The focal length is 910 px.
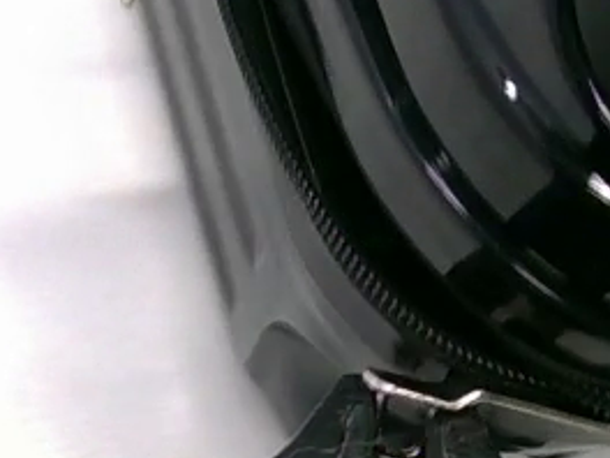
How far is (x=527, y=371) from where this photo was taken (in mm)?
134

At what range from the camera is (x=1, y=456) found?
0.812 feet

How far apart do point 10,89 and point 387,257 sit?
7.49 inches

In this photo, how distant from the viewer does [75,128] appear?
292 mm

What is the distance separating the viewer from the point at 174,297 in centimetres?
27.7

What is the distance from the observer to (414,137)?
0.12 meters

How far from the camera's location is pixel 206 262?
28.4 centimetres

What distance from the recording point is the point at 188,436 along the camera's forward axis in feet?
0.86

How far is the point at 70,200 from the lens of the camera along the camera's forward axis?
28.2 cm

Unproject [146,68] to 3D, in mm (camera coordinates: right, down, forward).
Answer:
(-50, -51, 307)

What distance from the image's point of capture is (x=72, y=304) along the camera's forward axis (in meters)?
0.27

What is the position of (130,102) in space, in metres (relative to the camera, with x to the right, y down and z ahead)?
(-0.054, -0.039, 0.300)

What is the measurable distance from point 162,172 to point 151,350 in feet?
0.19

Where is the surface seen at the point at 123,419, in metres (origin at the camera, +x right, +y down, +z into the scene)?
(-0.050, 0.054, 0.259)
